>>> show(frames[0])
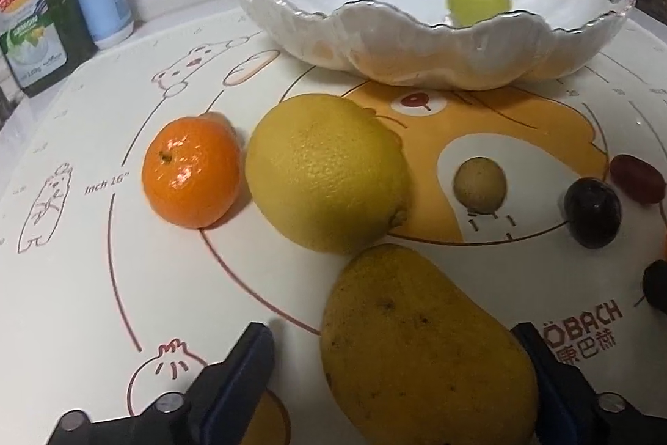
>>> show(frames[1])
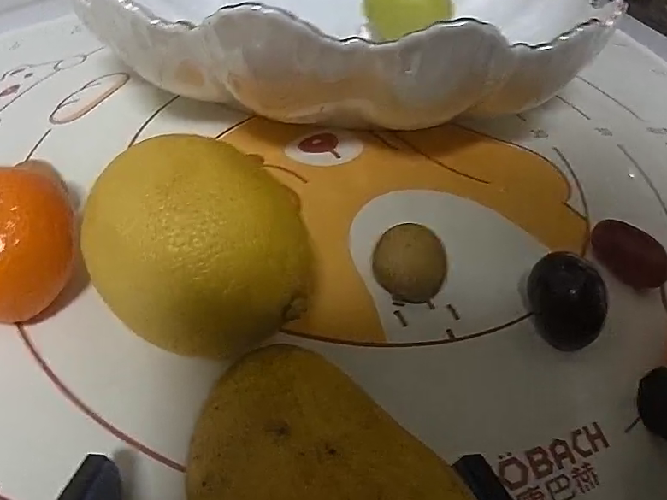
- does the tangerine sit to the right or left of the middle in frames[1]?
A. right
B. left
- B
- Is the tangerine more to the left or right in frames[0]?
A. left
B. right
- A
